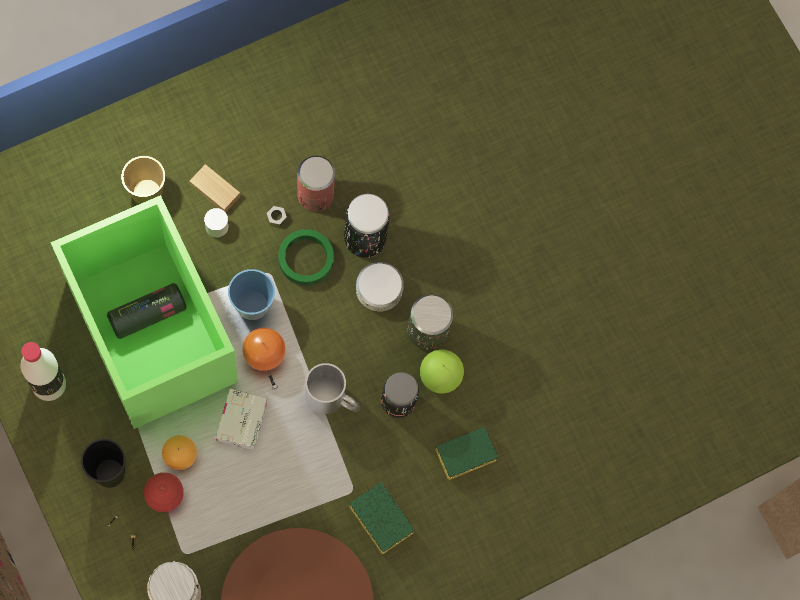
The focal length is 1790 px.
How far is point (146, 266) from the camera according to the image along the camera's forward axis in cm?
321.4

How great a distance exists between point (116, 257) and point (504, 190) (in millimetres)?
720

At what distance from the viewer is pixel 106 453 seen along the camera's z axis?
307.7 centimetres

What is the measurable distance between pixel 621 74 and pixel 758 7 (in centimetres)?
30.8

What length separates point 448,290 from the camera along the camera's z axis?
10.627 feet

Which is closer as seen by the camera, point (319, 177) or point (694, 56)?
point (319, 177)

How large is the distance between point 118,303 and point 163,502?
1.258 feet

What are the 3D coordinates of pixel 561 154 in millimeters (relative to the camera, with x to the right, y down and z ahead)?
(301, -271, 3327)

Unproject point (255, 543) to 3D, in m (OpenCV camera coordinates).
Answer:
(-0.248, 0.419, 3.070)

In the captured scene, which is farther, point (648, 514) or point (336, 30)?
point (336, 30)

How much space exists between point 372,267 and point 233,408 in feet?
1.167

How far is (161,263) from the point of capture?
321.8cm

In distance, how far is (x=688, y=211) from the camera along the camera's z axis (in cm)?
331.0

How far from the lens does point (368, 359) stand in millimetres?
3194

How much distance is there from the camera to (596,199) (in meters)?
3.306

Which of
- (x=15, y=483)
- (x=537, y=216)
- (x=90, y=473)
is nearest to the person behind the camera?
(x=90, y=473)

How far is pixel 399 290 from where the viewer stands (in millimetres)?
3197
